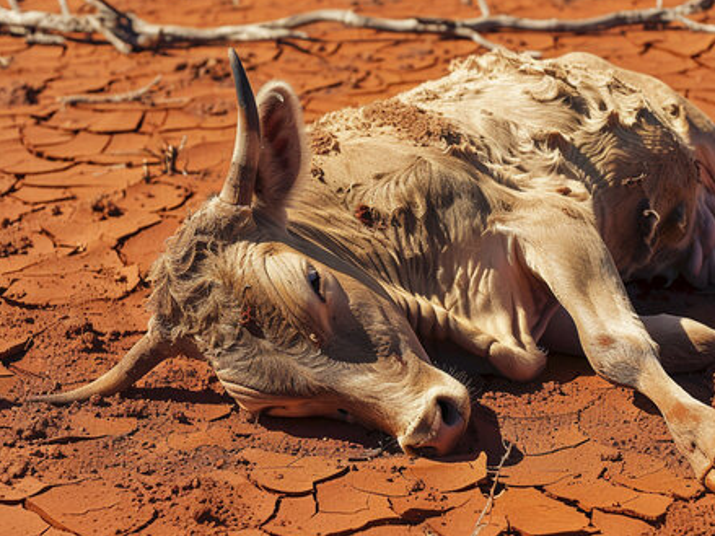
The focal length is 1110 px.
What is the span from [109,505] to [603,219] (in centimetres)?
224

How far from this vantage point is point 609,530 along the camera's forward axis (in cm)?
326

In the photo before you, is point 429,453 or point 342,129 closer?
point 429,453

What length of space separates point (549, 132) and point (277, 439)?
64.3 inches

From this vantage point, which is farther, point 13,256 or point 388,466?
point 13,256

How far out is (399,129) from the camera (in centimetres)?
434

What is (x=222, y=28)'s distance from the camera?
8544 millimetres

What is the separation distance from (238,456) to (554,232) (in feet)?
4.58

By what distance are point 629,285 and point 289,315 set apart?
6.88 ft

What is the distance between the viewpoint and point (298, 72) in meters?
7.99

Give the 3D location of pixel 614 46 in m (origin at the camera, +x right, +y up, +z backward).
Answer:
(1.93, 1.67, -8.25)

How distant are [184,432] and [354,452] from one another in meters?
0.64

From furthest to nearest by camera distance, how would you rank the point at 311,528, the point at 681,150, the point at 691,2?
the point at 691,2
the point at 681,150
the point at 311,528

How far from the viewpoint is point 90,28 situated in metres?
8.77

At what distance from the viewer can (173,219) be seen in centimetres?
579

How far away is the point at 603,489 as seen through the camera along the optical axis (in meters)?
3.46

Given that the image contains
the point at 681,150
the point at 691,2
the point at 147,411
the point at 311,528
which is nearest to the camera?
the point at 311,528

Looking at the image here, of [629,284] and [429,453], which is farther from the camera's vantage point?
[629,284]

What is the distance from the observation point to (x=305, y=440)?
3.81 metres

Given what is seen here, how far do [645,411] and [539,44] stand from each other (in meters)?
4.94

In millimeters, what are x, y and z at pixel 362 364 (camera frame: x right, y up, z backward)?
(16, -305, -3527)

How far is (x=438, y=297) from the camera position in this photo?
406cm

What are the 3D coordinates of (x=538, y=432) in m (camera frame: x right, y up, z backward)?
(0.62, -0.57, -3.80)
